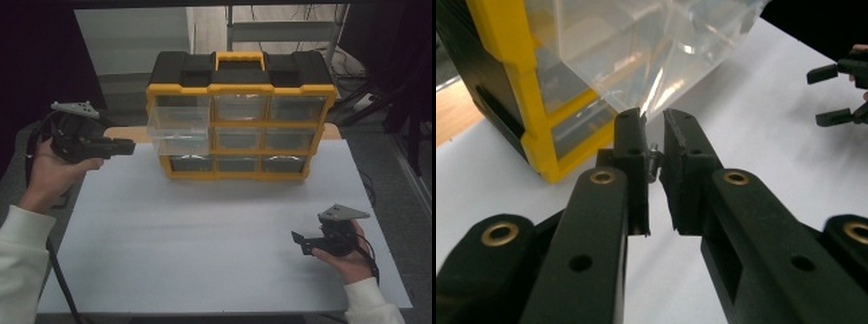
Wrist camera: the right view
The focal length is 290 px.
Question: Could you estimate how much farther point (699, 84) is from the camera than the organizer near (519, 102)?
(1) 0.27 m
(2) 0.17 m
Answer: 1

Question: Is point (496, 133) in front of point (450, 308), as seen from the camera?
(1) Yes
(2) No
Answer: 2

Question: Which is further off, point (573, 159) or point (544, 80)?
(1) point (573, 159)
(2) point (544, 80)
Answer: 1

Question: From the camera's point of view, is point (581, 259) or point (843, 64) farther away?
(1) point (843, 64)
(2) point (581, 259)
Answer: 1

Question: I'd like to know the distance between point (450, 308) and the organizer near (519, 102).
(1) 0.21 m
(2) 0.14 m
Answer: 1

